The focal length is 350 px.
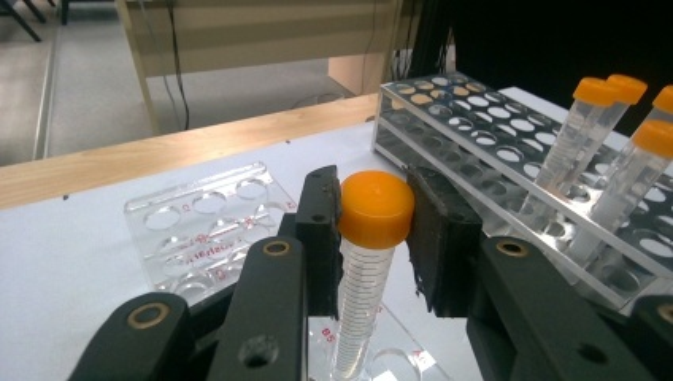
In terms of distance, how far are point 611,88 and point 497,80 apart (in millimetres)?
1206

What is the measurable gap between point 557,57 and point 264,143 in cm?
106.1

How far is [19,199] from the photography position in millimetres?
298

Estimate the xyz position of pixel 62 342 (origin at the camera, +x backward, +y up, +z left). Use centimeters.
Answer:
(-18.9, -8.4, 15.2)

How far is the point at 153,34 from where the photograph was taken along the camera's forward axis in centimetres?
124.4

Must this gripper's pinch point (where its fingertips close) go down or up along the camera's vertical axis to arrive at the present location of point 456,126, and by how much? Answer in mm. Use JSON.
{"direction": "up", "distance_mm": 52}

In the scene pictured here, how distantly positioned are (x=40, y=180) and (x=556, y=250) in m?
0.430

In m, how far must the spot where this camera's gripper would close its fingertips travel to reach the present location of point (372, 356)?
0.058

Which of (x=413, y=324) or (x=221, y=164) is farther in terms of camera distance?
(x=221, y=164)

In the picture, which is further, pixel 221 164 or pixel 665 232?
pixel 221 164

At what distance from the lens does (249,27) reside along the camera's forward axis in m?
1.388

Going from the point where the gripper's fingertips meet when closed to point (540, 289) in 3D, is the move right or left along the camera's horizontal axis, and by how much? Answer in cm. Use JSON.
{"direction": "right", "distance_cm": 2.5}

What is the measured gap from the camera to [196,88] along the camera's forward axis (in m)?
2.098

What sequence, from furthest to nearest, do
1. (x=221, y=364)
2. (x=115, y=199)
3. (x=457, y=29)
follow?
(x=457, y=29), (x=115, y=199), (x=221, y=364)

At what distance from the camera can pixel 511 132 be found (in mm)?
264

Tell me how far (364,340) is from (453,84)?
286 mm

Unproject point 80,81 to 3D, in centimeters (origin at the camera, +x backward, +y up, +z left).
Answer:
(-209.6, 66.8, 157.4)

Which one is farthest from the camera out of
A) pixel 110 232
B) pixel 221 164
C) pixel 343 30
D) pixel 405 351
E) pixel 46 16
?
pixel 46 16

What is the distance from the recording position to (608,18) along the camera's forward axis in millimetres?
899

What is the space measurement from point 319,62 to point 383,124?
2447 mm

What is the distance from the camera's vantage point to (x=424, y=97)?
12.04 inches

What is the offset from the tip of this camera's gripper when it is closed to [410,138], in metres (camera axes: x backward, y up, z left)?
(-0.194, 0.048, -0.055)

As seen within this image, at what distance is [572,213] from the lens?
0.197 meters

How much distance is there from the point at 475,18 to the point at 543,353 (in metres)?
1.487

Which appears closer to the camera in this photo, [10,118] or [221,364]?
[221,364]

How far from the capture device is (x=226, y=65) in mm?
1440

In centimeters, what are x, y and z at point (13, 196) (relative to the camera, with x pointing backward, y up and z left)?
(-30.1, -0.5, 28.4)
